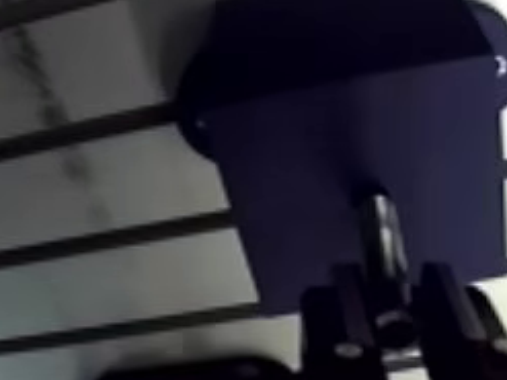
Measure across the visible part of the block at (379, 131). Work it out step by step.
Actual size ≈ 7.5 cm
Opposite edges: (212, 160), (504, 111)
Size in pixels = √((504 - 212)² + (160 - 111)²) = 296 px
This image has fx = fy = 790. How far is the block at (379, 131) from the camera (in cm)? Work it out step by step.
Distance = focal length × actual size / size in pixels = 790 × 7.5 / 296 = 20.0 cm
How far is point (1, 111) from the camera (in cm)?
27.3
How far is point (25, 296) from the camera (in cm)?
33.0
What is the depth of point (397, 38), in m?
0.20
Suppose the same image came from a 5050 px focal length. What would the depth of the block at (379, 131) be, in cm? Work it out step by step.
Distance = focal length × actual size / size in pixels = 5050 × 7.5 / 296 = 128.0 cm
